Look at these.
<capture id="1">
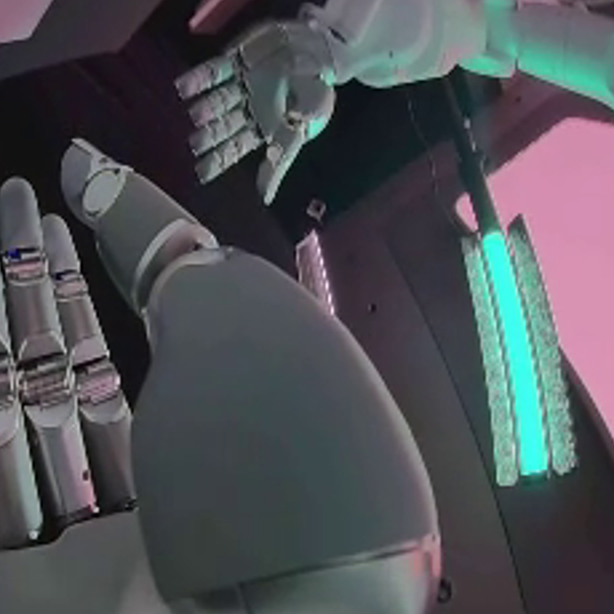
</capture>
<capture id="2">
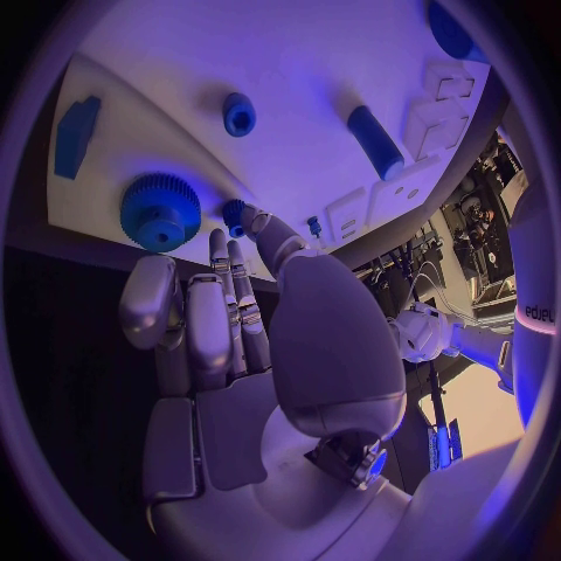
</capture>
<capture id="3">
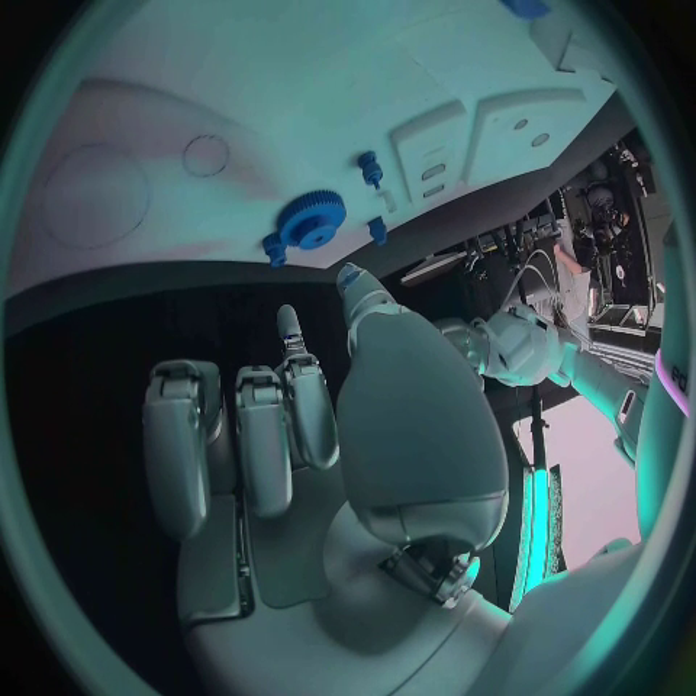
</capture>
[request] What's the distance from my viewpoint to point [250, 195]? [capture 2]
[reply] ~0.4 feet
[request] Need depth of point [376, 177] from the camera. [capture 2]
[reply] ~0.5 feet
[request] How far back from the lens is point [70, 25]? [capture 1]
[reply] ~1.1 feet
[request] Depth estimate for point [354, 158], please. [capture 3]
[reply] ~0.4 feet
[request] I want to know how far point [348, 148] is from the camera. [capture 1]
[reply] ~9.3 feet
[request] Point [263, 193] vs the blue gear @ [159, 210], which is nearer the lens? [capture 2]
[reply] the blue gear @ [159, 210]
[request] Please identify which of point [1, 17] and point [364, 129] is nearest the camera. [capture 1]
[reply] point [1, 17]
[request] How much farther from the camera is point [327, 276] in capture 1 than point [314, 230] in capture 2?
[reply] 7.9 feet
